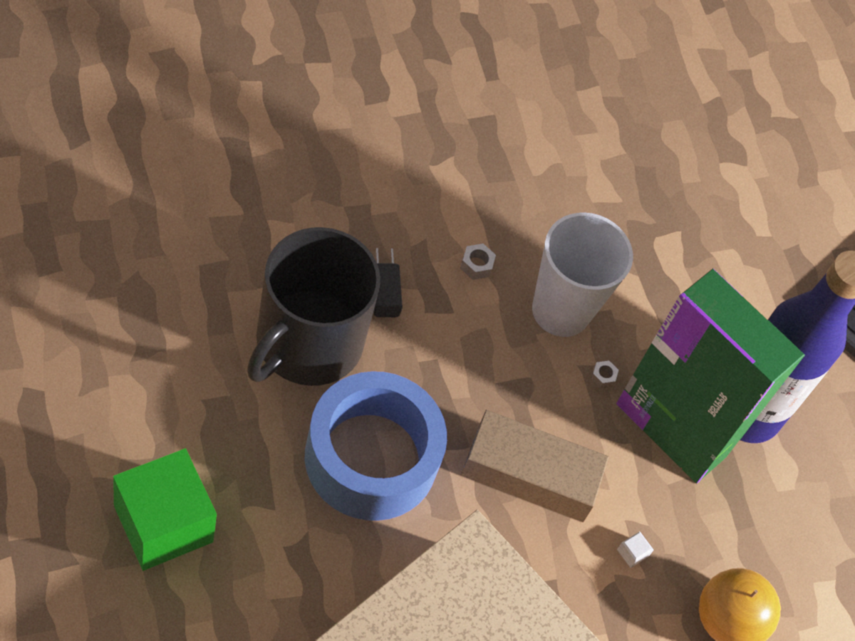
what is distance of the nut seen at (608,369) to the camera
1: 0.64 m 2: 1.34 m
2: 1.34 m
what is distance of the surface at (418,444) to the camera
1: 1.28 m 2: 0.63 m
1: 1.28 m
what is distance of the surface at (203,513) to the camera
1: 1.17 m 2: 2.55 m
1: 1.17 m
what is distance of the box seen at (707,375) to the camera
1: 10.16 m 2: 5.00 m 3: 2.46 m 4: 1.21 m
4: 1.21 m
